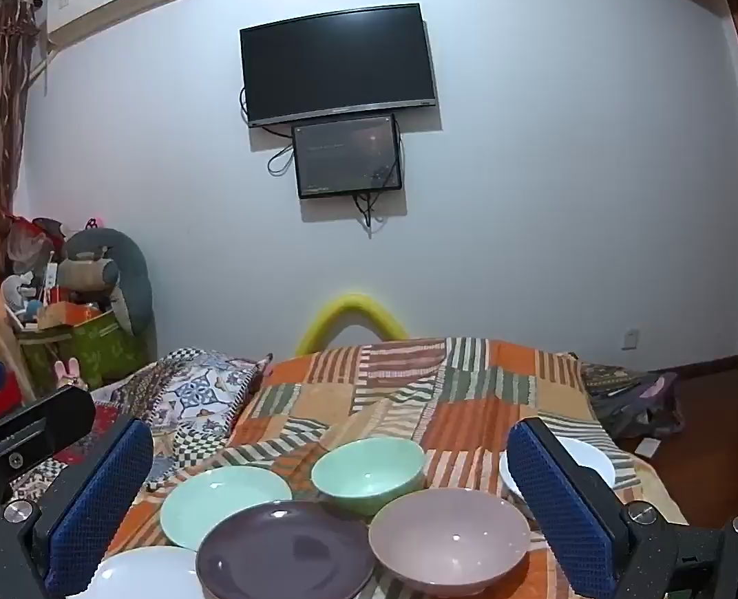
- I'm wondering how far point (x=572, y=185) is from point (x=98, y=210). Answer in feet. Roughly is fine.
= 7
- How far off is point (x=283, y=285) from point (x=367, y=274) (feet)? Roughly is fine.
= 1
- How far apart, point to point, are point (x=175, y=421) and point (x=216, y=139) (feet)? Roughly is fine.
= 4
- please estimate depth for point (x=98, y=210)
Answer in feet. Roughly is fine.
= 6
- So how far away from us is point (x=216, y=139) in this picture (feet)? Roughly is fine.
= 5
- Which of these is closer to the viewer: point (x=467, y=360) or point (x=283, y=285)?
= point (x=467, y=360)
- From the camera's viewpoint, is point (x=175, y=421) closer in than point (x=572, y=185)? Reply YES or NO.
= YES.
- So how far away from us is point (x=367, y=274) in this picture (feet)? Roughly is fine.
= 6
